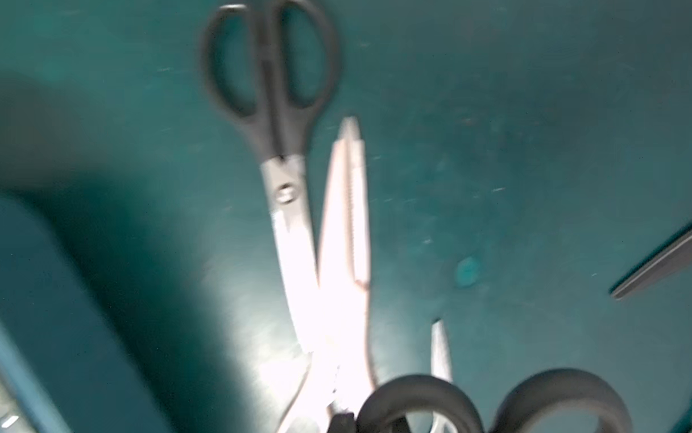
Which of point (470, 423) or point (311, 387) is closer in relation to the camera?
point (470, 423)

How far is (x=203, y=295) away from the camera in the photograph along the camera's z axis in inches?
8.42

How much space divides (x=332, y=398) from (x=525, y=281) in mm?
122

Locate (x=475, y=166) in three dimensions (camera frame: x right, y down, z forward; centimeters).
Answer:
(6.8, -2.4, 20.4)

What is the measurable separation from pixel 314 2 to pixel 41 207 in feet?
0.600

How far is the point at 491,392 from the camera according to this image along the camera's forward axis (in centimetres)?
21.4

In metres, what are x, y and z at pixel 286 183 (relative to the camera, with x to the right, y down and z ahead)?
(-0.031, -0.016, 0.198)

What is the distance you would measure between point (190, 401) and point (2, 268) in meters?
0.113

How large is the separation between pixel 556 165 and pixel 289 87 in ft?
0.477

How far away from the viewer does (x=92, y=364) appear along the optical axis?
17.9cm

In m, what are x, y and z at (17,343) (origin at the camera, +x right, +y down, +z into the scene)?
(-0.133, 0.048, 0.152)

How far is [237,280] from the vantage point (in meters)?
0.212

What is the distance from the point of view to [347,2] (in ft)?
0.658

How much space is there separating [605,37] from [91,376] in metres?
0.296

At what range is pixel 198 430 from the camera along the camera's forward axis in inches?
8.64

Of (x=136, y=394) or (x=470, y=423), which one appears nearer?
(x=470, y=423)

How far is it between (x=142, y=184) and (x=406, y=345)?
0.553ft

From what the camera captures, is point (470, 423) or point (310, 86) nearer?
point (470, 423)

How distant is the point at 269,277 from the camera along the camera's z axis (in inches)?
8.32

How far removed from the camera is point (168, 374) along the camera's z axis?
0.217 metres

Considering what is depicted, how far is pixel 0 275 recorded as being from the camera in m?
0.162
